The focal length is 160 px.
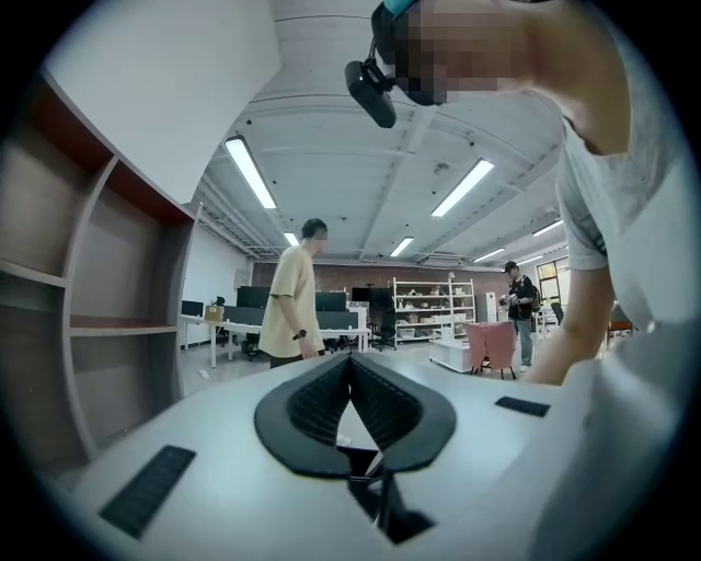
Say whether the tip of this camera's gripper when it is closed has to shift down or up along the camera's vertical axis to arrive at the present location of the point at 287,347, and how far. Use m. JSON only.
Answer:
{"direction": "down", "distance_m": 0.329}

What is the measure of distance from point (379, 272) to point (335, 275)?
1309 millimetres

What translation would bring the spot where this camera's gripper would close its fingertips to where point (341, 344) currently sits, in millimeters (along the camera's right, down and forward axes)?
(-119, 1297, 3016)

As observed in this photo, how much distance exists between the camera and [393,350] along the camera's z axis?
3.756 meters

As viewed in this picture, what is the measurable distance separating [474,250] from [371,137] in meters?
4.968

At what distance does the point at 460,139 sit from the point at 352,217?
2.276 m

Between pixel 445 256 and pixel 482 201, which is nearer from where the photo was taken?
pixel 482 201

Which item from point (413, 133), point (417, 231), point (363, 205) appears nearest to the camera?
point (413, 133)

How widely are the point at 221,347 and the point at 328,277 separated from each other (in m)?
3.222

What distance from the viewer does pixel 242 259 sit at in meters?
4.494

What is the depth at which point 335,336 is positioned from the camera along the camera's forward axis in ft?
6.977

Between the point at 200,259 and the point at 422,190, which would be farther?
the point at 200,259

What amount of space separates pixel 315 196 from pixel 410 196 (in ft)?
5.211

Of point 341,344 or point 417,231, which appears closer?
point 341,344

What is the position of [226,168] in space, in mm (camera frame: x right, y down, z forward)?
(-1673, -1507, 1743)

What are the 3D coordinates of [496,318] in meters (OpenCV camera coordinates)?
(4.880, 1.364, 4.204)

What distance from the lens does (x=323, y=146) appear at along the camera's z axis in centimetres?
153.5

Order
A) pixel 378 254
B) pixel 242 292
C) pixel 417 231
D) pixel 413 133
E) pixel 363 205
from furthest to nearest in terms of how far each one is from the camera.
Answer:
pixel 378 254 > pixel 417 231 > pixel 363 205 > pixel 242 292 > pixel 413 133

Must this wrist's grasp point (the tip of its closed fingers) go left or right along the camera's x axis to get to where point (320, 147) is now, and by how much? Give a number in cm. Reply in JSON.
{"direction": "left", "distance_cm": 30.1}

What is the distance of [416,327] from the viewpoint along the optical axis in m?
4.572

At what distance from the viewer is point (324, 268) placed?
4.786 metres

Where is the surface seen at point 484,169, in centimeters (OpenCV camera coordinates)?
(148.4, -115.7, 127.9)

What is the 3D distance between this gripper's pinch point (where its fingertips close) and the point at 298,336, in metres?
0.738

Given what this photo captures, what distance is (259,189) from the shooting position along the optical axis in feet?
5.765

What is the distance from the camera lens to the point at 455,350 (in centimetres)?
217.7

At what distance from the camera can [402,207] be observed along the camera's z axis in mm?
2852

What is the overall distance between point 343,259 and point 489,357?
4.041 metres
